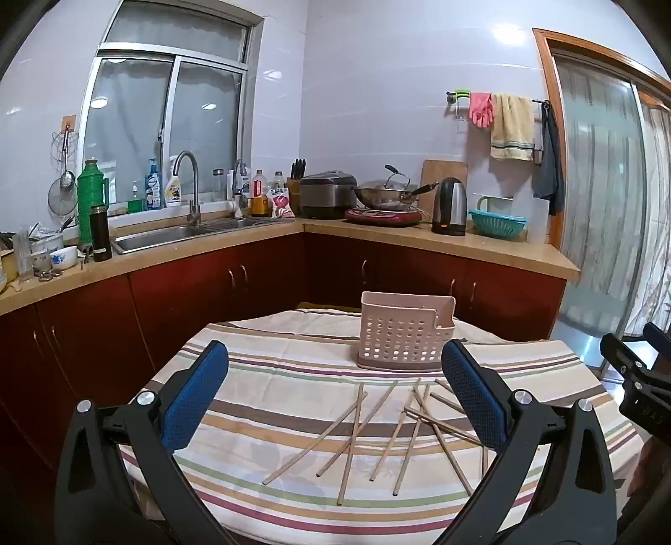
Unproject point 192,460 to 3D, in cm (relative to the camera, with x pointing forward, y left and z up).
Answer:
(25.2, 20.6, -27.1)

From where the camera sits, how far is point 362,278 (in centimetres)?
105.3

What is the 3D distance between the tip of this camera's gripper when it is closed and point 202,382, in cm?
7.0

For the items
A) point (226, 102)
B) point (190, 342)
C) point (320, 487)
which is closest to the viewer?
point (320, 487)

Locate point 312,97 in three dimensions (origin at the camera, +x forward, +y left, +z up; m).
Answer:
(1.604, 0.175, 1.283)

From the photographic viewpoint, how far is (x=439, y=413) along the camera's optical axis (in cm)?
36.9

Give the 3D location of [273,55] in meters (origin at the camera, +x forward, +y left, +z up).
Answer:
(1.329, 0.451, 1.541)

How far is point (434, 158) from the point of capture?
4.146 ft

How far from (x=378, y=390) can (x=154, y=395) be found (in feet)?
1.42

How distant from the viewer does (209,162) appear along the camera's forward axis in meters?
1.38

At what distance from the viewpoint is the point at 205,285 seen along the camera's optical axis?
80.1cm

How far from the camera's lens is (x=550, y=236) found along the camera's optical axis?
966 mm

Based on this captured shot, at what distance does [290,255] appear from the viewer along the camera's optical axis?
1130 mm

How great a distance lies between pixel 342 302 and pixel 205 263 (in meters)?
0.61

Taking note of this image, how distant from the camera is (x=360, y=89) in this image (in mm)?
1384

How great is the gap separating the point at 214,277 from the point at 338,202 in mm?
706

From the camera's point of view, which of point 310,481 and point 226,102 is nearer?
point 310,481

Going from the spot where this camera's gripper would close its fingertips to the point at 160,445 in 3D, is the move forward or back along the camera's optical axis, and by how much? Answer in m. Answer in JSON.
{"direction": "back", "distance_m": 0.084}

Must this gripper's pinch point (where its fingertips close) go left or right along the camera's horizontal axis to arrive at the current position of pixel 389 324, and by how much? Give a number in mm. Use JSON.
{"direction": "right", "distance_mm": 97}

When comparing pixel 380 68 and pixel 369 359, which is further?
pixel 380 68

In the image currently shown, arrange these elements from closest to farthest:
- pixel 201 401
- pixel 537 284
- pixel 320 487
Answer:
pixel 201 401 → pixel 320 487 → pixel 537 284

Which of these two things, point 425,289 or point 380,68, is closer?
point 425,289

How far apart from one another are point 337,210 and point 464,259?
0.69m

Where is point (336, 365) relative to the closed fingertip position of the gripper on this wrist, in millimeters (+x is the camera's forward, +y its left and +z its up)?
(375, -2, -158)

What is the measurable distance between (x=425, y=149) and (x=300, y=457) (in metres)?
1.47

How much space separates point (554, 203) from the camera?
2.845 feet

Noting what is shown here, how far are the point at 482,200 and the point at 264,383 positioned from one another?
3.656 feet
